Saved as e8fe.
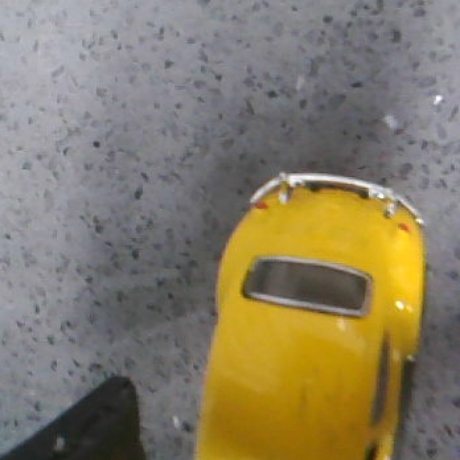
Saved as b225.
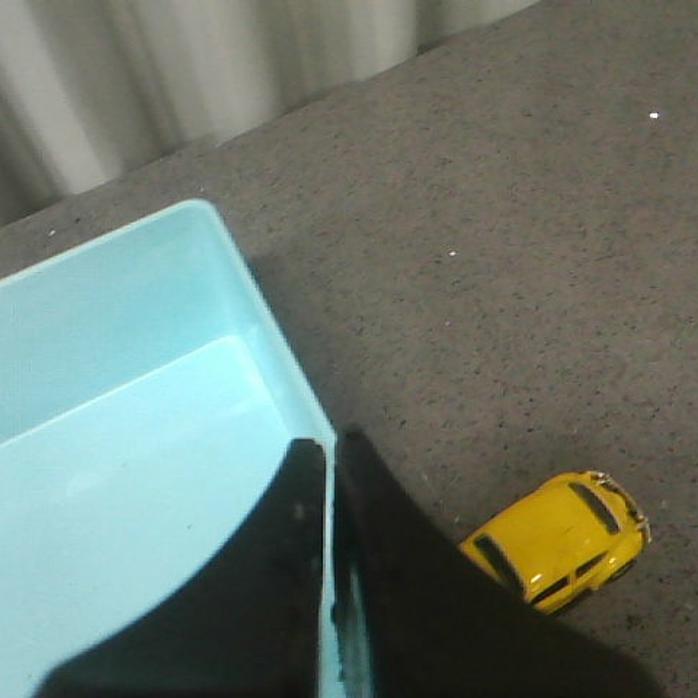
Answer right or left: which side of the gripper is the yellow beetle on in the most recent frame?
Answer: right
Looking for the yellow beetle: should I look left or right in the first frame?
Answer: right
